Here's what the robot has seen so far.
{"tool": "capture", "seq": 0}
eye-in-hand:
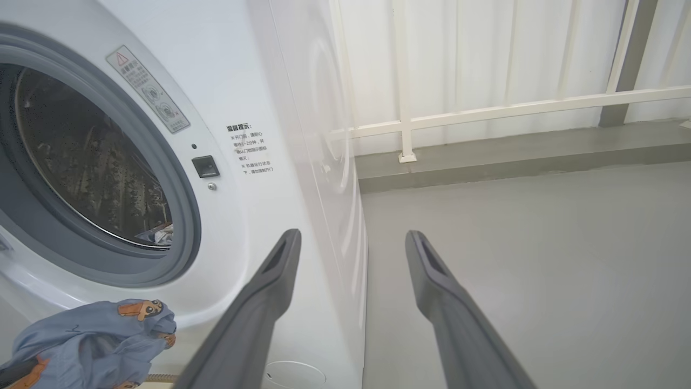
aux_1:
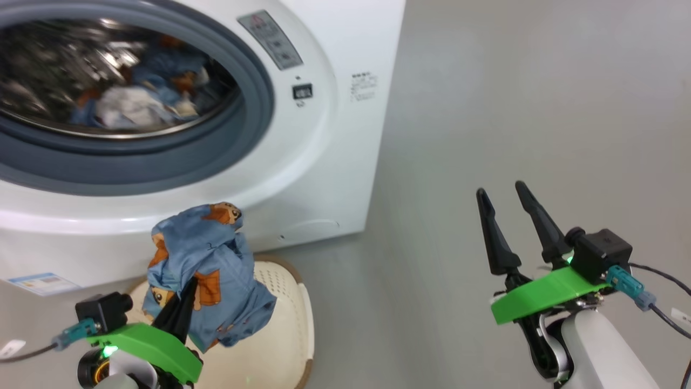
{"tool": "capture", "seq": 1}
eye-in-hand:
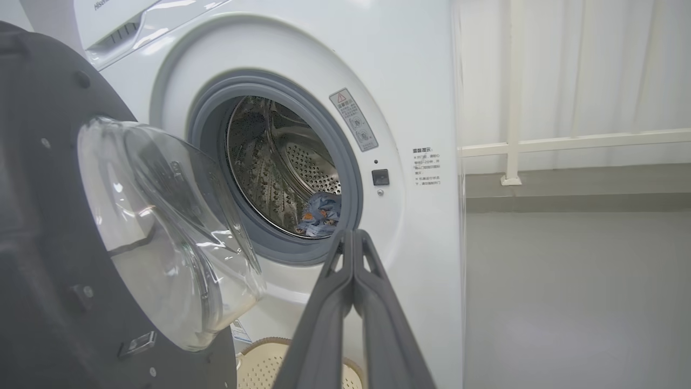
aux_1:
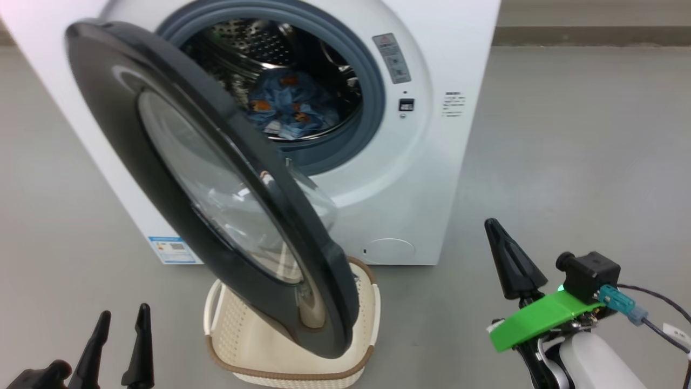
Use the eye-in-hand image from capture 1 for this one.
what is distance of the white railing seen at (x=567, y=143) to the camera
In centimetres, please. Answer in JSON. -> {"value_cm": 100.1}
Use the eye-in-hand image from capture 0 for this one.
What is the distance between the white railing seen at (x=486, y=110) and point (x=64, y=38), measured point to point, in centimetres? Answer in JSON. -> {"value_cm": 120.1}
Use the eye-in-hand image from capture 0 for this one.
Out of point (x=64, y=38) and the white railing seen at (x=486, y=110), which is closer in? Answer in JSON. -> {"value": "point (x=64, y=38)"}
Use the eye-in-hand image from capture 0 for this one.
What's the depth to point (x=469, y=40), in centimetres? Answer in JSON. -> {"value_cm": 95.8}
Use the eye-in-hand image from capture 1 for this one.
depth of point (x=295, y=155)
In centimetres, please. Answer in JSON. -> {"value_cm": 81.9}
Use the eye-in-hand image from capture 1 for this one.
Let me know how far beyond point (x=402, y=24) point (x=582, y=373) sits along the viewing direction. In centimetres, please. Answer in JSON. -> {"value_cm": 24.6}
